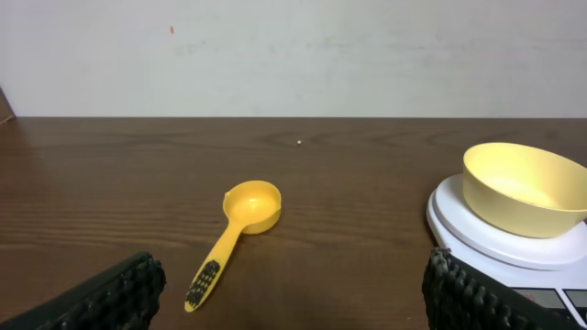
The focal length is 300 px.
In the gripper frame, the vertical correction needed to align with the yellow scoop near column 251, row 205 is 127 mm down.
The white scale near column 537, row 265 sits 274 mm from the gripper's fingertips.
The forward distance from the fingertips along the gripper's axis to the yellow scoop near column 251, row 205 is 226 mm.
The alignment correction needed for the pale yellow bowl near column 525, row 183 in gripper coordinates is 259 mm to the right and 93 mm down.
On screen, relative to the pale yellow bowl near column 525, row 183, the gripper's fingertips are lower.
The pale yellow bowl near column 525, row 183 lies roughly 351 mm from the fingertips.
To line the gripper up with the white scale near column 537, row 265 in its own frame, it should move 213 mm to the right and 121 mm down.
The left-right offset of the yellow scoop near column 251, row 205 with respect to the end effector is 52 mm to the left.
